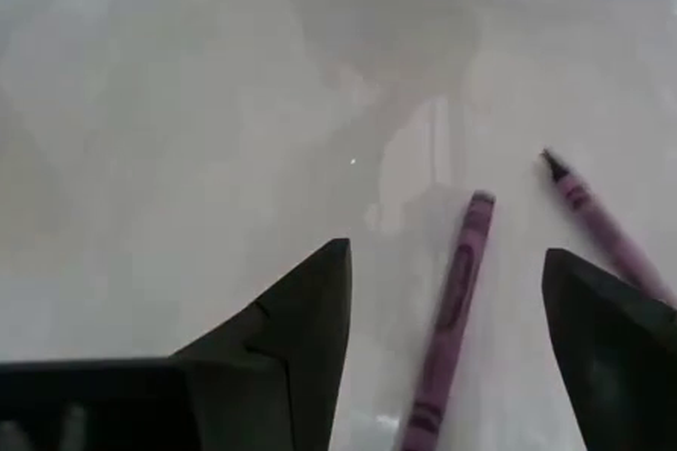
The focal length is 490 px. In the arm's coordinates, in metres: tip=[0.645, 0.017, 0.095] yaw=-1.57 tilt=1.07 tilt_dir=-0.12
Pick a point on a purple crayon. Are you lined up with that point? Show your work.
Purple crayon: at (421, 435)
Spot straight below the gripper: (404, 345)
Error right in the picture: about 0.004 m
Error up in the picture: about -0.023 m
Picture right, in the arm's axes = (cos(yaw), sin(yaw)) = (cos(-1.57), sin(-1.57)) = (0.001, -1.000)
Picture up, in the arm's axes = (-sin(yaw), cos(yaw)) = (1.000, 0.001)
Move = error right * picture right + error up * picture up = 0.004 * (0.001, -1.000) + (-0.023) * (1.000, 0.001) = (-0.023, -0.004) m
New position = tip + move = (0.645, 0.017) + (-0.023, -0.004) = (0.622, 0.013) m
Distance to move = sqrt((-0.023)^2 + (-0.004)^2) = 0.023 m
Lined up (within 0.02 m)? 0.023 >= 0.02, so no
